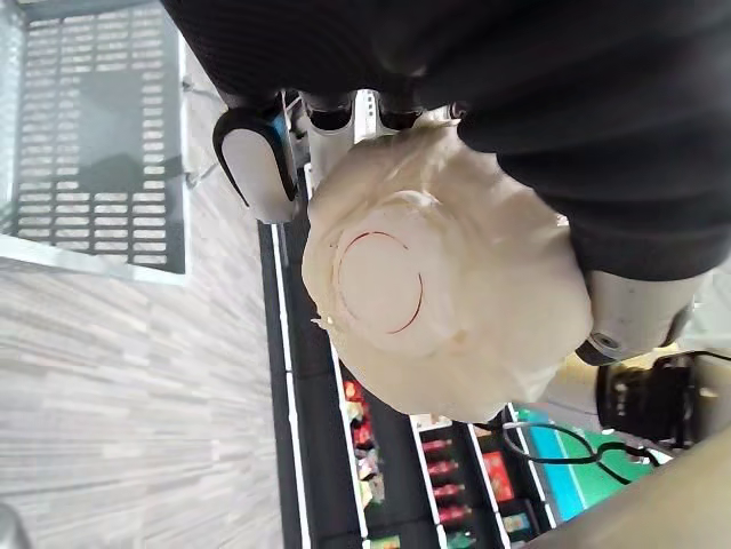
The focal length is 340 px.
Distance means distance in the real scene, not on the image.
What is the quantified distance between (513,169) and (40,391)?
1.033m

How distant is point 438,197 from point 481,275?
0.079ft

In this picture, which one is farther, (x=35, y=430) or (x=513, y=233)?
(x=35, y=430)

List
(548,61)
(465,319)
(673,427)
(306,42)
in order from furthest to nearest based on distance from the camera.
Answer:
(673,427), (465,319), (306,42), (548,61)

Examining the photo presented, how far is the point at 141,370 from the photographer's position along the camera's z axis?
40.95 inches

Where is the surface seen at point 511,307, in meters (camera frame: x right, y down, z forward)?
(0.033, 0.005, 0.085)

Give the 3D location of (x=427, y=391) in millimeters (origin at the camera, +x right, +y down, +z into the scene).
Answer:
(16, 33, 106)

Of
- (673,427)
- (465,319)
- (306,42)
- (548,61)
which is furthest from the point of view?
(673,427)

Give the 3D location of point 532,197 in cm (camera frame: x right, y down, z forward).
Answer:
(3.7, -2.1, 8.1)

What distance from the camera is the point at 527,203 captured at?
85 mm

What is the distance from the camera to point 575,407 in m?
0.320

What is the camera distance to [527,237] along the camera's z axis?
0.274 feet

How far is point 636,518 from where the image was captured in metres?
0.162

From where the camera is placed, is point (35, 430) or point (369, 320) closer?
point (369, 320)

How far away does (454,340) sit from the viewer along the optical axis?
3.64 inches

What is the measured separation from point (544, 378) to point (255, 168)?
10.6 centimetres

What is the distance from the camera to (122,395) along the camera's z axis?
0.954 meters

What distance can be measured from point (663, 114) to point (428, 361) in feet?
0.245

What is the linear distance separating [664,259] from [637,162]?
22 millimetres

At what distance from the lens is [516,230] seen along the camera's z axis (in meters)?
0.085

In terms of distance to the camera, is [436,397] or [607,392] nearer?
[436,397]

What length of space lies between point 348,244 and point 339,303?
1.9 centimetres

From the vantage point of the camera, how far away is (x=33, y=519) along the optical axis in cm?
66.3
